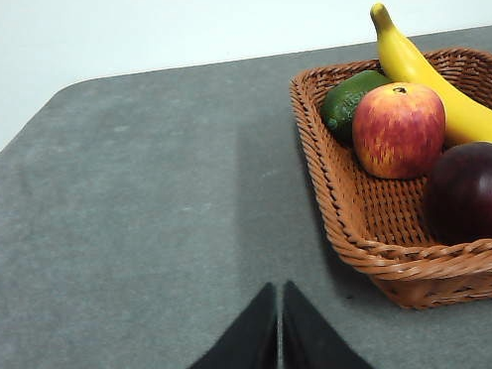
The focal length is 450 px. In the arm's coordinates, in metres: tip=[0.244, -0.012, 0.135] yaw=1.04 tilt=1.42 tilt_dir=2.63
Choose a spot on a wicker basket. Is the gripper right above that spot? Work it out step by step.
Wicker basket: pixel (392, 266)
Where the gripper would land: below the image
Error right in the image ≈ 0.044 m
Error up in the image ≈ 0.072 m
Image right, in the arm's axes = (cos(yaw), sin(yaw)) = (cos(1.04), sin(1.04)) = (0.506, 0.862)
Image up, in the arm's axes = (-sin(yaw), cos(yaw)) = (-0.862, 0.506)
Move = error right × image right + error up × image up = 0.044 × (0.506, 0.862) + 0.072 × (-0.862, 0.506) = (-0.040, 0.074) m
Target = tip + move = (0.244, -0.012) + (-0.040, 0.074) = (0.204, 0.062) m
Length of the move = √((-0.040)² + 0.074²) = 0.084 m
Lined up (within 0.02 m)? 0.084 ≥ 0.02, so no
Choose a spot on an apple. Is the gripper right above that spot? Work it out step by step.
Apple: pixel (398, 128)
Where the gripper would land: below the image
Error right in the image ≈ 0.078 m
Error up in the image ≈ 0.209 m
Image right, in the arm's axes = (cos(yaw), sin(yaw)) = (cos(1.04), sin(1.04)) = (0.506, 0.862)
Image up, in the arm's axes = (-sin(yaw), cos(yaw)) = (-0.862, 0.506)
Move = error right × image right + error up × image up = 0.078 × (0.506, 0.862) + 0.209 × (-0.862, 0.506) = (-0.141, 0.173) m
Target = tip + move = (0.244, -0.012) + (-0.141, 0.173) = (0.103, 0.161) m
Length of the move = √((-0.141)² + 0.173²) = 0.223 m
Lined up (within 0.02 m)? 0.223 ≥ 0.02, so no
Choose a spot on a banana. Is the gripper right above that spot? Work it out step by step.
Banana: pixel (451, 98)
Where the gripper would land: below the image
Error right in the image ≈ 0.134 m
Error up in the image ≈ 0.267 m
Image right, in the arm's axes = (cos(yaw), sin(yaw)) = (cos(1.04), sin(1.04)) = (0.506, 0.862)
Image up, in the arm's axes = (-sin(yaw), cos(yaw)) = (-0.862, 0.506)
Move = error right × image right + error up × image up = 0.134 × (0.506, 0.862) + 0.267 × (-0.862, 0.506) = (-0.162, 0.251) m
Target = tip + move = (0.244, -0.012) + (-0.162, 0.251) = (0.082, 0.239) m
Length of the move = √((-0.162)² + 0.251²) = 0.299 m
Lined up (within 0.02 m)? 0.299 ≥ 0.02, so no
